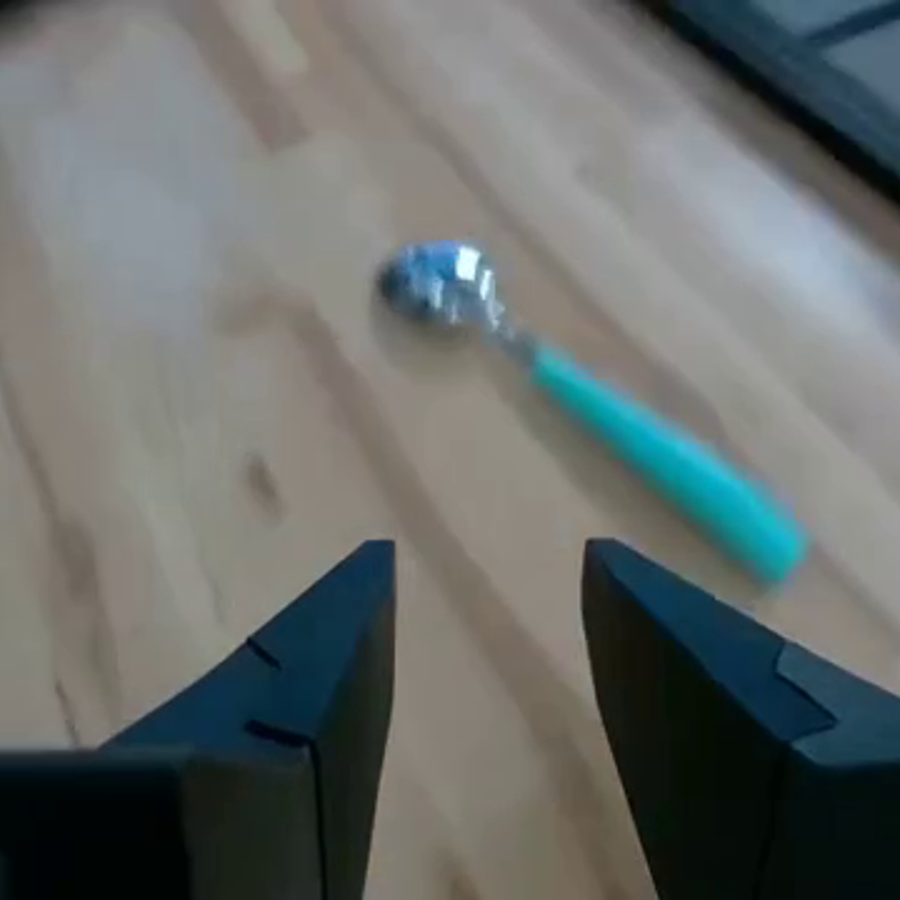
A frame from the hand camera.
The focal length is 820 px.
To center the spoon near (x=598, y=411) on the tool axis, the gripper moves 5 cm to the right and 3 cm down.
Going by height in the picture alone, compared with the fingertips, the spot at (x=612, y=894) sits lower.
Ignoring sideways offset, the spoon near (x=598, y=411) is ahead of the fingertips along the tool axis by 17 cm.
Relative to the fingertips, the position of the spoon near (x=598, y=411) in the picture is higher.
